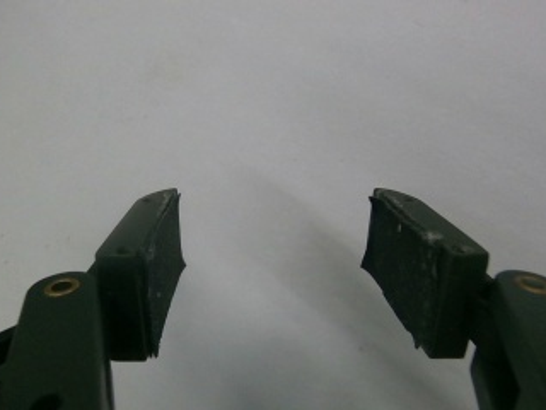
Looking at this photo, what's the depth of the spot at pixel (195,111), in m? around 0.169 m
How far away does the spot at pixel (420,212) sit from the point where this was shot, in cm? around 8.5 cm
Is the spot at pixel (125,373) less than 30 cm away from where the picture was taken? yes
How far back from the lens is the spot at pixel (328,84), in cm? around 16.5 cm
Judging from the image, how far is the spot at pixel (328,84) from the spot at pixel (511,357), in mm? around 132 mm
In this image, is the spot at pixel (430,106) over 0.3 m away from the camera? no
